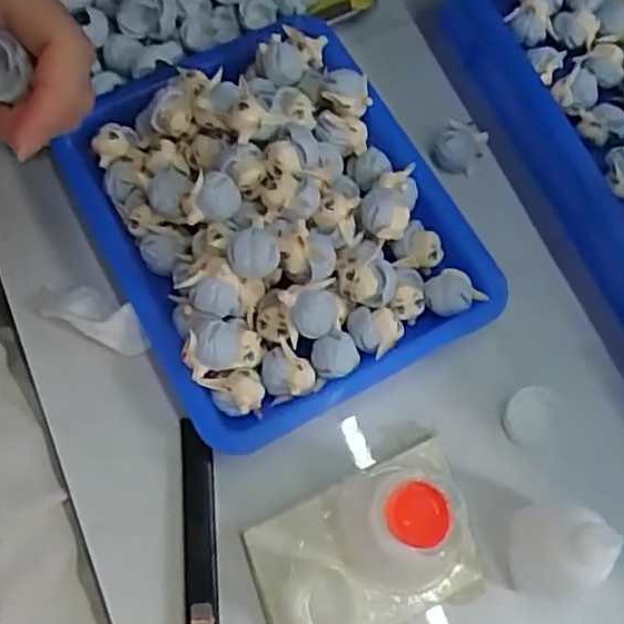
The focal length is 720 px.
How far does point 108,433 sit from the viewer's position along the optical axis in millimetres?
366

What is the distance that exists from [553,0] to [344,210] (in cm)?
20.5

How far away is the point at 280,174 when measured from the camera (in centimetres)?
35.8

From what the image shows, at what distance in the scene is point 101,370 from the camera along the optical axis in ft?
1.229

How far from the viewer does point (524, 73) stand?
375 millimetres

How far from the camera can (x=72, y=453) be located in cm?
36.3

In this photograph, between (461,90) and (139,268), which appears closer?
(139,268)

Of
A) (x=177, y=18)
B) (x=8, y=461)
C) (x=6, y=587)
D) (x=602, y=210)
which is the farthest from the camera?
(x=177, y=18)

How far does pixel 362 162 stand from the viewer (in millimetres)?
393

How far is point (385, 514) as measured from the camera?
28.9 centimetres

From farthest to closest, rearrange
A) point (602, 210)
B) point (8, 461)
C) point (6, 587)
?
1. point (602, 210)
2. point (8, 461)
3. point (6, 587)

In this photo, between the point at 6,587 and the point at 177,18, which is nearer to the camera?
the point at 6,587

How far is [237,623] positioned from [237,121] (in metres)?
0.239

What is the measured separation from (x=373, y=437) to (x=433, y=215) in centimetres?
12.1

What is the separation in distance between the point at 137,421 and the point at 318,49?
0.228 meters

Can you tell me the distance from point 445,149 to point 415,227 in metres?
0.060

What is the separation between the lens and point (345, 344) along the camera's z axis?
35.7 centimetres

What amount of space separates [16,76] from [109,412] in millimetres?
177

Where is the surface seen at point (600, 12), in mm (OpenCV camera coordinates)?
(175, -182, 439)

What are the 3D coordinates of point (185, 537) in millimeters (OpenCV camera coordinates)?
(-61, 109, 350)

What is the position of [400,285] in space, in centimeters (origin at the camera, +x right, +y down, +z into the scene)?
(4.6, -1.4, 36.9)

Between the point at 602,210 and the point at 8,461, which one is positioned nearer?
the point at 8,461

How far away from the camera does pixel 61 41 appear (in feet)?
0.781
